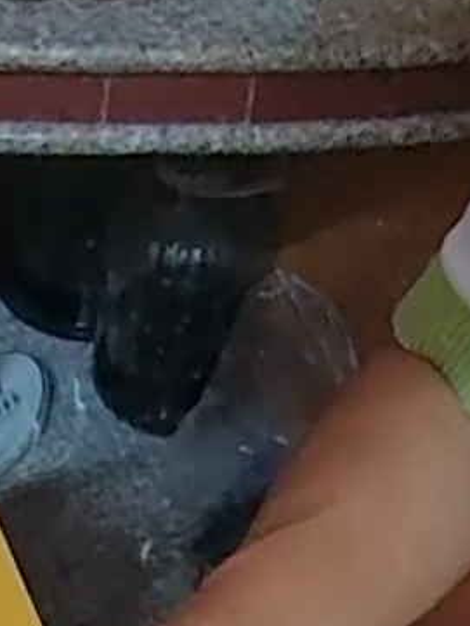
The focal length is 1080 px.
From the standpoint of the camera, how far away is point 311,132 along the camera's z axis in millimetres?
575

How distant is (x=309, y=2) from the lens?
0.59 meters

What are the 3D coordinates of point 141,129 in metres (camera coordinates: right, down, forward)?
(-0.048, -0.095, 0.551)

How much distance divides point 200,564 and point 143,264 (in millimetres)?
262

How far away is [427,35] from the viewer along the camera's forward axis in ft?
1.87

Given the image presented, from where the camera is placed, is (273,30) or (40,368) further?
(40,368)

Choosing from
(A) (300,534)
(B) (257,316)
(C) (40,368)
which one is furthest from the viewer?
(C) (40,368)

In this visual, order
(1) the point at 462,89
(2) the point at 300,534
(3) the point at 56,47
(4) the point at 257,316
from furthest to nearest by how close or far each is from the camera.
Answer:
1. (4) the point at 257,316
2. (1) the point at 462,89
3. (3) the point at 56,47
4. (2) the point at 300,534

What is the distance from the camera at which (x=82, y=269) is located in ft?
3.71

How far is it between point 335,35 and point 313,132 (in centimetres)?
5.2

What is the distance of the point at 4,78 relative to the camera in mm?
517

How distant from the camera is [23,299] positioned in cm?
112.2

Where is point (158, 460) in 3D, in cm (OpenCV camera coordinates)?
(-7.1, 13.7, 101.6)

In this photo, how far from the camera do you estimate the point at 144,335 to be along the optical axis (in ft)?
3.23

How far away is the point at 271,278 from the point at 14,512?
1.005ft

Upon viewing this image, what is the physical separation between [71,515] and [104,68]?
1.745ft

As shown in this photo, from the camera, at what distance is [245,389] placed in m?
0.95

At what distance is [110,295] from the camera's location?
987 mm

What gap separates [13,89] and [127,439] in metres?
0.56

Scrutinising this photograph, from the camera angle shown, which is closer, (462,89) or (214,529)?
(462,89)

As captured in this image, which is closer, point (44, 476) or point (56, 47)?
point (56, 47)

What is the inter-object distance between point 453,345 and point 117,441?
27.15 inches

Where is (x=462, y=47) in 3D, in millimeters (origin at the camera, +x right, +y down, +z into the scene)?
(121, -141, 572)
